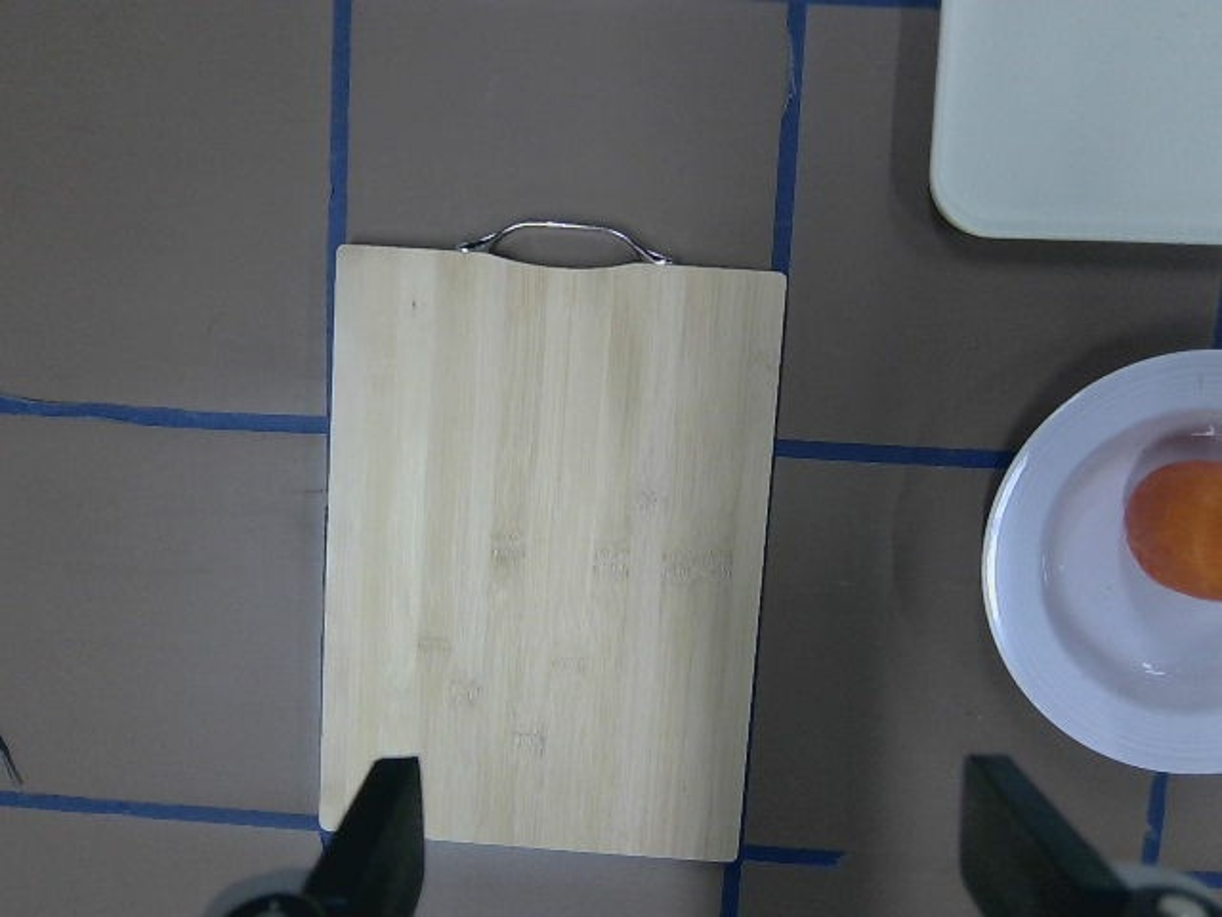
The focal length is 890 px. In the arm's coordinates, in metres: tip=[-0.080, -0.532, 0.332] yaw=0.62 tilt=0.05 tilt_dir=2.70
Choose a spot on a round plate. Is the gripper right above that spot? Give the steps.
Round plate: at (1110, 650)
Spot straight below the gripper: (657, 522)
Error right in the picture ≈ 0.247 m
Error up in the picture ≈ -0.074 m
Picture right, in the arm's axes = (cos(yaw), sin(yaw)) = (cos(0.62), sin(0.62)) = (0.814, 0.581)
Picture up, in the arm's axes = (-sin(yaw), cos(yaw)) = (-0.581, 0.814)
Move = error right * picture right + error up * picture up = 0.247 * (0.814, 0.581) + (-0.074) * (-0.581, 0.814) = (0.244, 0.083) m
Target = tip + move = (-0.080, -0.532) + (0.244, 0.083) = (0.164, -0.449) m
Distance to move = sqrt(0.244^2 + 0.083^2) = 0.258 m
Lined up (within 0.02 m)? 0.258 >= 0.02, so no
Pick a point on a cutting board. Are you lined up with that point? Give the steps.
Cutting board: at (554, 430)
Spot straight below the gripper: (657, 522)
Error right in the picture ≈ -0.056 m
Error up in the picture ≈ 0.052 m
Picture right, in the arm's axes = (cos(yaw), sin(yaw)) = (cos(0.62), sin(0.62)) = (0.814, 0.581)
Picture up, in the arm's axes = (-sin(yaw), cos(yaw)) = (-0.581, 0.814)
Move = error right * picture right + error up * picture up = -0.056 * (0.814, 0.581) + 0.052 * (-0.581, 0.814) = (-0.076, 0.010) m
Target = tip + move = (-0.080, -0.532) + (-0.076, 0.010) = (-0.156, -0.522) m
Distance to move = sqrt((-0.076)^2 + 0.010^2) = 0.077 m
Lined up (within 0.02 m)? 0.077 >= 0.02, so no
